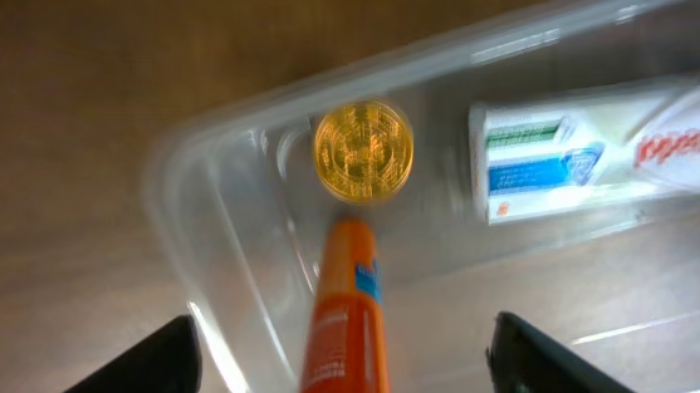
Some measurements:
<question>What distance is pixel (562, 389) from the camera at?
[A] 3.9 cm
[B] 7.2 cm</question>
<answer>B</answer>
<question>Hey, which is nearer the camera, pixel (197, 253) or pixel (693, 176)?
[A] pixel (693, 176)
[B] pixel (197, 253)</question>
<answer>A</answer>
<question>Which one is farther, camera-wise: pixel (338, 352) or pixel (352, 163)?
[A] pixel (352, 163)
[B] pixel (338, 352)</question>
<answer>A</answer>
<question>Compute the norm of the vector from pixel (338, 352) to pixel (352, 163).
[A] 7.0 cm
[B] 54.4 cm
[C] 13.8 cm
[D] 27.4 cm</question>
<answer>A</answer>
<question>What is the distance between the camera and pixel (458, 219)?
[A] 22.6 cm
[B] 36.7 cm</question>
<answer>A</answer>
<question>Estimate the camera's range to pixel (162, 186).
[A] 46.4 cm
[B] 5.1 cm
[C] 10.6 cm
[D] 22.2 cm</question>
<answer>D</answer>
